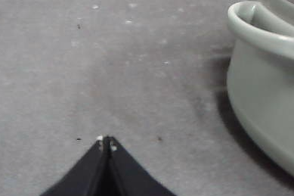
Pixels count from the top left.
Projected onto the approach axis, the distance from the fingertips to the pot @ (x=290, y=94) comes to 3.8 inches.
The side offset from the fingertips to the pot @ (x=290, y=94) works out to 4.8 inches to the right.
